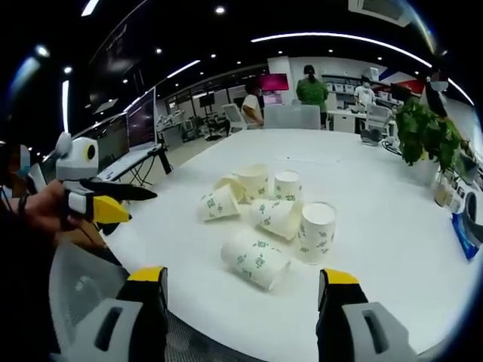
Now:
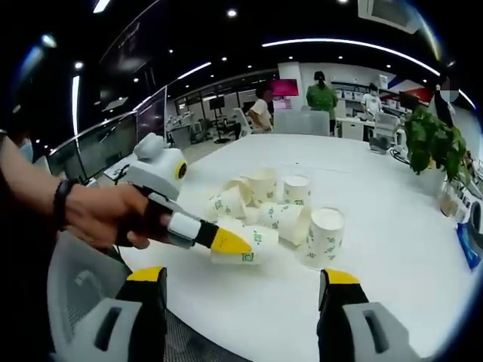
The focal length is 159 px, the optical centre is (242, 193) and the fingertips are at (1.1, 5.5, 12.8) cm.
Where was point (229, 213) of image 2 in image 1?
[221, 210]
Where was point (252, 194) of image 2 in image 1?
[244, 191]
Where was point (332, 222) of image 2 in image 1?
[323, 217]
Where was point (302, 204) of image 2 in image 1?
[293, 199]
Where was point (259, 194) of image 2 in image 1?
[251, 191]
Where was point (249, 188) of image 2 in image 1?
[240, 185]
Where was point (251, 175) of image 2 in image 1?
[242, 172]
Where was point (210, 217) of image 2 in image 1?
[203, 216]
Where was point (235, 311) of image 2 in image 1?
[233, 308]
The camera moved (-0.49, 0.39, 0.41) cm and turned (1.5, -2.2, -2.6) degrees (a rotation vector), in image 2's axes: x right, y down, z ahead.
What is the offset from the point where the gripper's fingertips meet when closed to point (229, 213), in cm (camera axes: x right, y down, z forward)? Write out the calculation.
Same point in image 1: (221, 210)
Lens distortion: small
Without the rotation = (221, 210) rotated by (-1.5, 2.2, 2.6) degrees = (226, 213)
Parallax in x = 226 - 229 = -3 px, too small to triangulate
Depth ≈ 33.7 cm
Right of the camera = (x - centre x) × depth / focal length = (229 - 242) × 33.7 / 159 = -2.8 cm
Down from the camera = (y - centre y) × depth / focal length = (213 - 193) × 33.7 / 159 = 4.2 cm
Offset = (right, down, depth) - fingertips = (-2.8, 4.2, 33.7) - (1.1, 5.5, 12.8) = (-3.9, -1.3, 20.9) cm
Between the fingers? no
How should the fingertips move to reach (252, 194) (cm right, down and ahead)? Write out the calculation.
Same point in image 1: (244, 191)
Lens distortion: small
Without the rotation = (244, 191) rotated by (-1.5, 2.2, 2.6) degrees = (250, 195)
Parallax in x = 250 - 252 = -2 px, too small to triangulate
Depth ≈ 38.3 cm
Right of the camera ≈ 2.5 cm
Down from the camera ≈ 0.4 cm
Offset = (right, down, depth) - fingertips = (2.5, 0.4, 38.3) - (1.1, 5.5, 12.8) = (1.4, -5.1, 25.5) cm
Between the fingers? no
